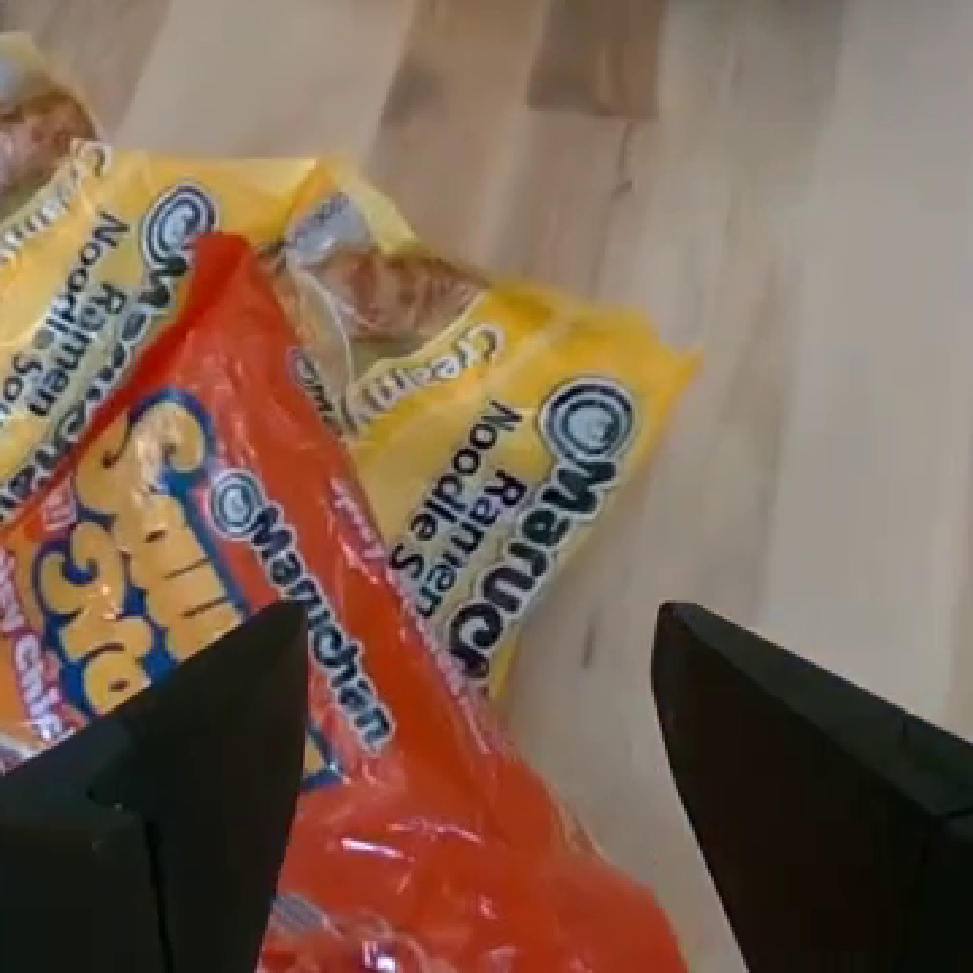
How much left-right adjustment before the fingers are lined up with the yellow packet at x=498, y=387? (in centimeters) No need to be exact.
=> right by 1
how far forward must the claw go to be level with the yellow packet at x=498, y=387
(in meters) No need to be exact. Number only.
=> 0.11
